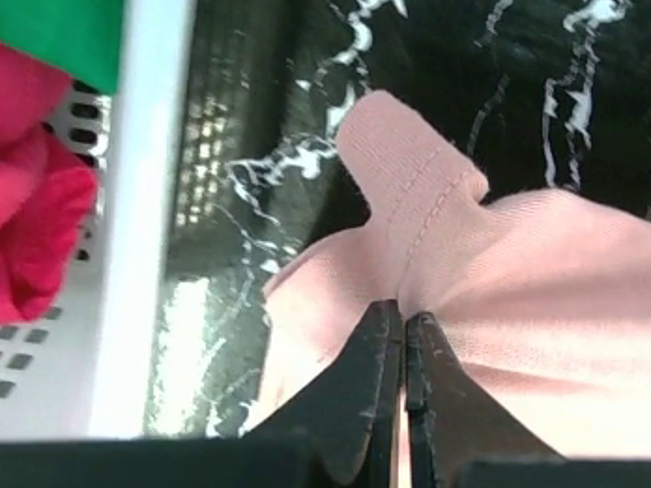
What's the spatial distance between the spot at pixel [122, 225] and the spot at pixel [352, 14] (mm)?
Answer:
roughly 131 mm
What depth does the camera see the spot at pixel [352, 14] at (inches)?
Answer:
roughly 10.7 in
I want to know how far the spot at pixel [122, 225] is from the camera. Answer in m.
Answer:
roughly 0.189 m
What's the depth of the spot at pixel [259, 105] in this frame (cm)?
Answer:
roughly 28.4 cm
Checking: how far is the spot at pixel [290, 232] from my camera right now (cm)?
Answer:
roughly 29.9 cm
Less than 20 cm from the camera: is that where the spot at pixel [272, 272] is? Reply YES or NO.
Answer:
NO
